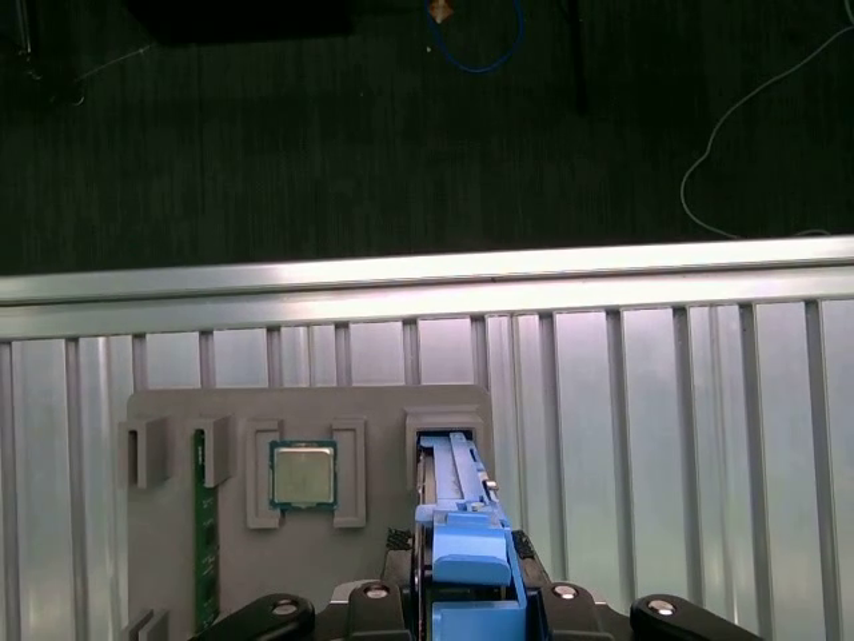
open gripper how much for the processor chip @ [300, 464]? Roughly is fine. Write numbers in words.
thirty-five millimetres

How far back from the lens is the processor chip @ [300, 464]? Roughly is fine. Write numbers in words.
two hundred eighty-five millimetres

